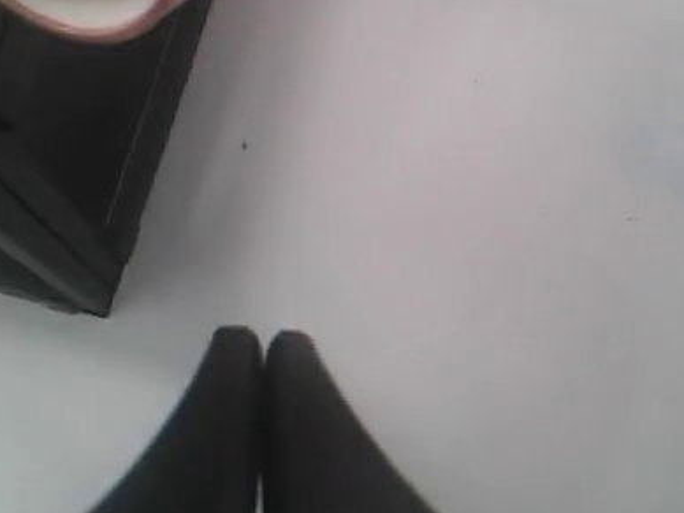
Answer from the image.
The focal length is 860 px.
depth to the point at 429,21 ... 39.5 centimetres
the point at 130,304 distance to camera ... 35.6 centimetres
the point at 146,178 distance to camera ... 34.7 centimetres
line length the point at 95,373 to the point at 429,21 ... 21.4 centimetres
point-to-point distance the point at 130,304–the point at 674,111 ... 24.6 centimetres
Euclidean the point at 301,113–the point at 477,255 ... 9.8 centimetres
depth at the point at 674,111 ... 38.6 centimetres
